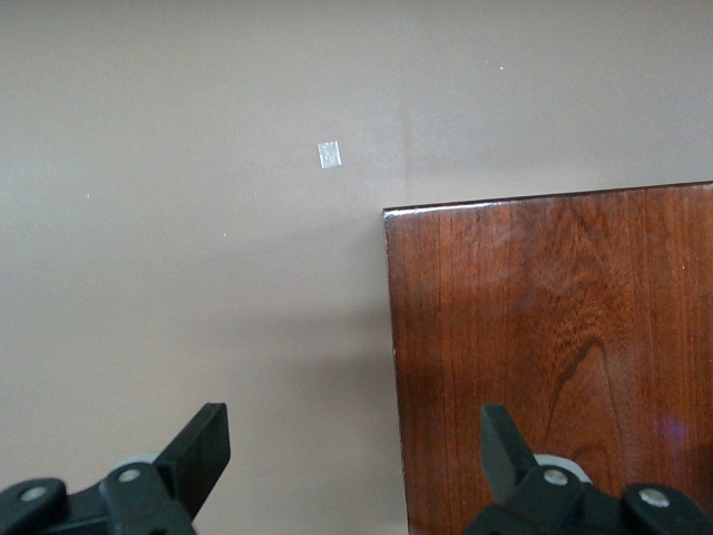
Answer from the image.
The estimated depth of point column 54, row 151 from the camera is 54 centimetres.
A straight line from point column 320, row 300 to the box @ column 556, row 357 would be 30 centimetres long.
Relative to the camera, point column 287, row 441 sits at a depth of 57 centimetres.
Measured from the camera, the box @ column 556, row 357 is 34 centimetres away.
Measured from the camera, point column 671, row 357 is 33 centimetres away.
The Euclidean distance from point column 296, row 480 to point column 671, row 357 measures 46 centimetres.
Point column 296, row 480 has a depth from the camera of 58 centimetres.
